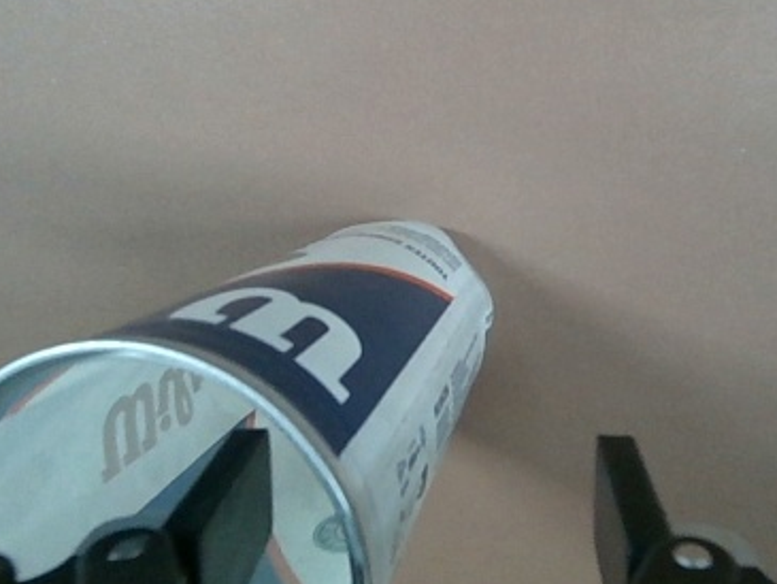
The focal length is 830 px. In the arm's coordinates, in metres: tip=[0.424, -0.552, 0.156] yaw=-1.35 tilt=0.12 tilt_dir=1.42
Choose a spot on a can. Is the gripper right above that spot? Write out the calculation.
Can: pixel (341, 350)
Going straight down, the gripper lands at: (431, 502)
Error right in the picture: about -0.016 m
Error up in the picture: about 0.032 m
Picture right, in the arm's axes = (cos(yaw), sin(yaw)) = (cos(-1.35), sin(-1.35)) = (0.219, -0.976)
Picture up, in the arm's axes = (-sin(yaw), cos(yaw)) = (0.976, 0.219)
Move = error right * picture right + error up * picture up = -0.016 * (0.219, -0.976) + 0.032 * (0.976, 0.219) = (0.028, 0.023) m
Goal = tip + move = (0.424, -0.552) + (0.028, 0.023) = (0.452, -0.529) m
Distance to move = sqrt(0.028^2 + 0.023^2) = 0.036 m
Lined up (within 0.02 m)? 0.036 >= 0.02, so no
